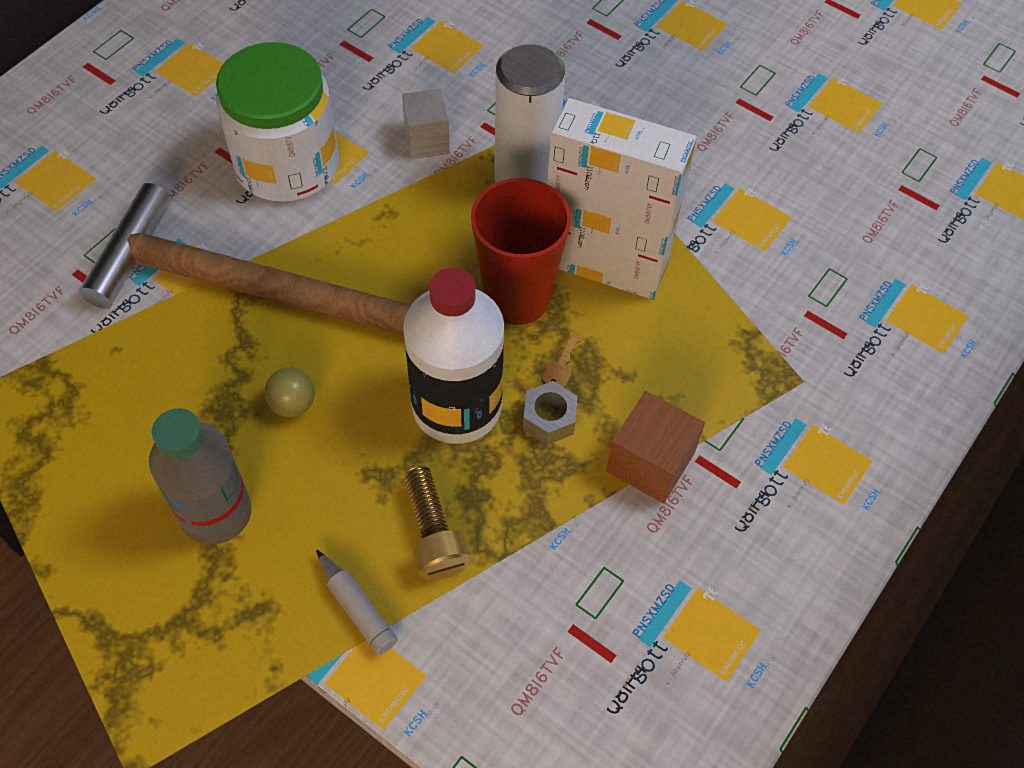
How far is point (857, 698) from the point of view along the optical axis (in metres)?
1.515

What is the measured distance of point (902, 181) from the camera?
3.345 feet

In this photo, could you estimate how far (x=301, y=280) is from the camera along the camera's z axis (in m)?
0.922

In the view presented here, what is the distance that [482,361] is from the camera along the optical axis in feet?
2.596

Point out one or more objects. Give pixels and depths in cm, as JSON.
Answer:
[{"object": "can", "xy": [526, 110], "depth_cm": 89.9}, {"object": "jar", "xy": [277, 121], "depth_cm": 91.0}]

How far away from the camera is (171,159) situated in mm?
1015

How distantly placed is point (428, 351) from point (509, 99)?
23.0cm

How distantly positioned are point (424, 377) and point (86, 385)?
0.919 feet

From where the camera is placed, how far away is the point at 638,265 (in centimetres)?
92.0

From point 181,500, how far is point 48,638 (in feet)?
2.921

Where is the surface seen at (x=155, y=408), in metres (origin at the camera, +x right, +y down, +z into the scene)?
(-0.270, 0.019, 0.891)

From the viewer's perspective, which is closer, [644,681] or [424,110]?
[644,681]

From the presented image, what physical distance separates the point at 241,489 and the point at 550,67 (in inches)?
15.32

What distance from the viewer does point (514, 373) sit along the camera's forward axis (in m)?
0.913

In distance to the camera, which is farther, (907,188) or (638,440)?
(907,188)

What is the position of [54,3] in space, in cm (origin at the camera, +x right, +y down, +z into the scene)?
(-43.6, -36.3, 112.1)

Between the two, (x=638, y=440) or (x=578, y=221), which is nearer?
(x=638, y=440)

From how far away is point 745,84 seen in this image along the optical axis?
3.522ft
